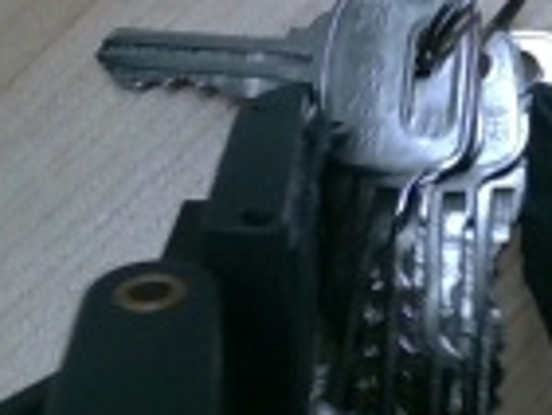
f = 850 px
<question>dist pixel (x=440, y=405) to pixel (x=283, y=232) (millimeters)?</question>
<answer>36 millimeters</answer>
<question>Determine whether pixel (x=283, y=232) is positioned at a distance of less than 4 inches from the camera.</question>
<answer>yes</answer>
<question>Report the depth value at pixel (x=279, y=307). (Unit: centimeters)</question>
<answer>7.5 centimeters</answer>
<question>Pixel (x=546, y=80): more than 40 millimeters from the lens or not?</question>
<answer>yes</answer>
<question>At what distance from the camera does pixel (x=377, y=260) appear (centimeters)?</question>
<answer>8.9 centimeters</answer>
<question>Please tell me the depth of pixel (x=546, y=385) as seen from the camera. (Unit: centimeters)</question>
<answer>10.3 centimeters</answer>
